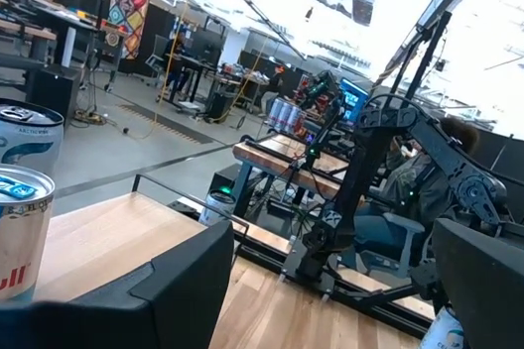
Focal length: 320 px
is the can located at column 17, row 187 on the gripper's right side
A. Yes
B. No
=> B
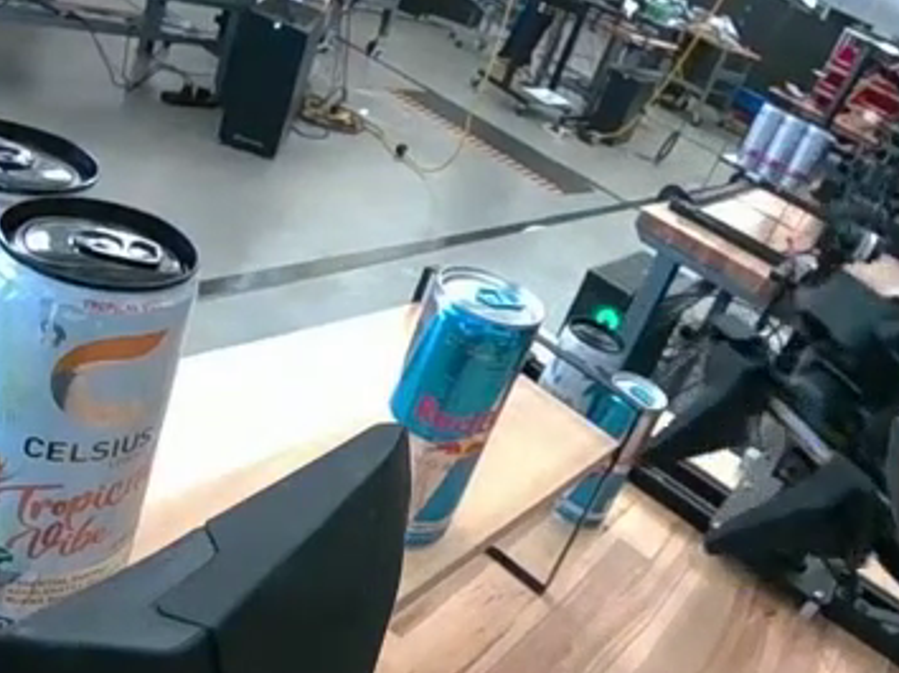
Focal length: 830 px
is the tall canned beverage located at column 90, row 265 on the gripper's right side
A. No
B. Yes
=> A
